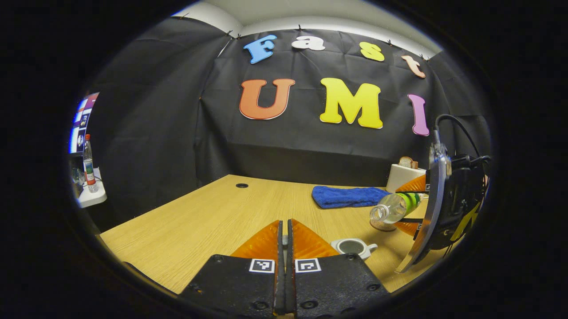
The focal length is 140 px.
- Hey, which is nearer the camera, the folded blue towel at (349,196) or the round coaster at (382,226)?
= round coaster
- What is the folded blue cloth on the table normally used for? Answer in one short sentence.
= It is normally used for wiping or drying things.
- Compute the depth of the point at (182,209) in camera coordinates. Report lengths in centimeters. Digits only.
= 29.5
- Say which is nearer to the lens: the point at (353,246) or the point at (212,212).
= point at (353,246)
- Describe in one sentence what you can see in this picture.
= A fisheye view shows your gripper with orange fingers over a wooden table holding a blue cloth and a clear bottle, with another gripper at the right and colourful letters spelling "Fast UMI" on a black backdrop.
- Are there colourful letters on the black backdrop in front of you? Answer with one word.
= Yes
